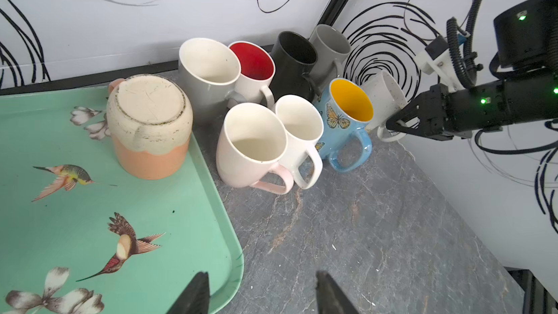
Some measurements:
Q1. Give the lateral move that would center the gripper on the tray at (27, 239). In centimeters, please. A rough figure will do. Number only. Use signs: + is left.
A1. 23

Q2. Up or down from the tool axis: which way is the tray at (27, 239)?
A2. down

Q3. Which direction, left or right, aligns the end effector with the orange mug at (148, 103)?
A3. left

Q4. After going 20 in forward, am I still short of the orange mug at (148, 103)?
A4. no

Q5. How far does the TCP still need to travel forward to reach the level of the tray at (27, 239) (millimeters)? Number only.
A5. 100

